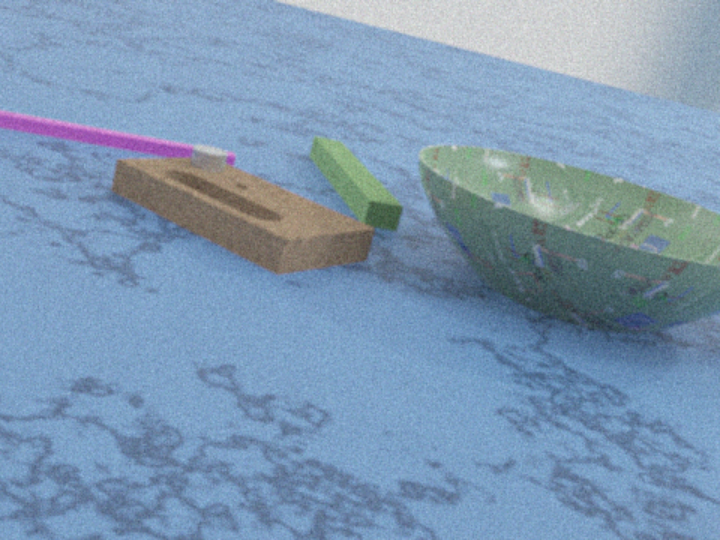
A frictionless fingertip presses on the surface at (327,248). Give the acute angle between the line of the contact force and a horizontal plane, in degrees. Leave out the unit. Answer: 0
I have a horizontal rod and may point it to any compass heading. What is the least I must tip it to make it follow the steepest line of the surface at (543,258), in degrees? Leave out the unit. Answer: 54
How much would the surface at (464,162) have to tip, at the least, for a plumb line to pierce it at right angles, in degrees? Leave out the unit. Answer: 66
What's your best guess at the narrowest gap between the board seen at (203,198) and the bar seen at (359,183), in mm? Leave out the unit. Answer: 42
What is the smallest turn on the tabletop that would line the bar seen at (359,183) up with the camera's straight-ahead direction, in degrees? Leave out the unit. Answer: 19
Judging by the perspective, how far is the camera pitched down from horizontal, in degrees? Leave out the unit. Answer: 17
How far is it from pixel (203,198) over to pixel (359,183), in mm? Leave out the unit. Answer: 118
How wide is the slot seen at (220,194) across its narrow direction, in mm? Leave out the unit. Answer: 17
